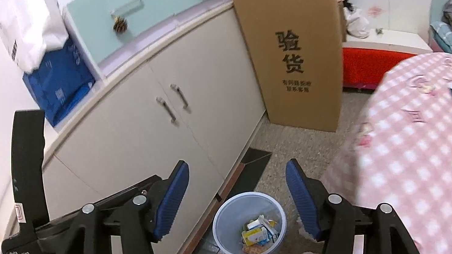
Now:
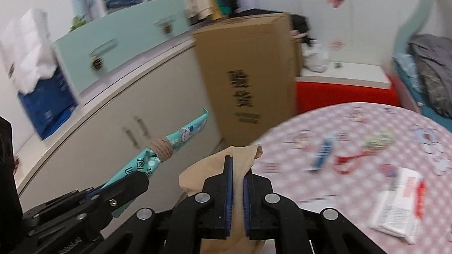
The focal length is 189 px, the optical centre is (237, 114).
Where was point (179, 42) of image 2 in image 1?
[214, 6]
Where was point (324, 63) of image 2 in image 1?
[367, 29]
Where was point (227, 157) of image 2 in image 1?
moved
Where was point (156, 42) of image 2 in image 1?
[189, 4]
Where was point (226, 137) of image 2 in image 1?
[269, 110]
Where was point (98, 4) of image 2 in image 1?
out of view
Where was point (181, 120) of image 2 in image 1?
[223, 92]
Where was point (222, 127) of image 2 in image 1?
[266, 98]
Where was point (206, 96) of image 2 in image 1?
[248, 64]
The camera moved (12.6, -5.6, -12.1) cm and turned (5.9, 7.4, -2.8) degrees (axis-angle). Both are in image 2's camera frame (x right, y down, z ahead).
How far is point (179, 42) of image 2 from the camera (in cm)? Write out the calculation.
In image 1: (214, 6)
Lens distortion: too large to triangulate
Depth: about 96.9 cm
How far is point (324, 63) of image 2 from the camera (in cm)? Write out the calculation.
In image 1: (367, 29)
Lens distortion: too large to triangulate
Depth: about 116.0 cm
